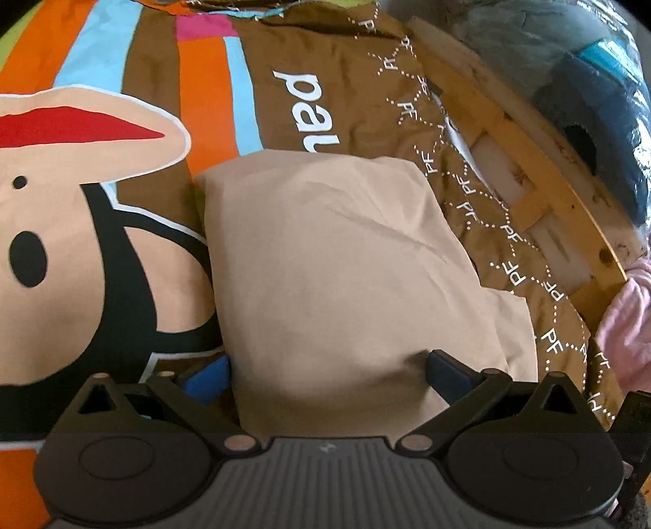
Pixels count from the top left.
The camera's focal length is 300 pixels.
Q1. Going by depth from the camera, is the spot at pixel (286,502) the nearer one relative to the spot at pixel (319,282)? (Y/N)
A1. Y.

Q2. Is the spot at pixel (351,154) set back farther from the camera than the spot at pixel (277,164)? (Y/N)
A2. Y.

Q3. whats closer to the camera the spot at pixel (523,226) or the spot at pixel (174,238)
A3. The spot at pixel (174,238).

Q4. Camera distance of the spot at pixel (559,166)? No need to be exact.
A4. Approximately 38 cm.

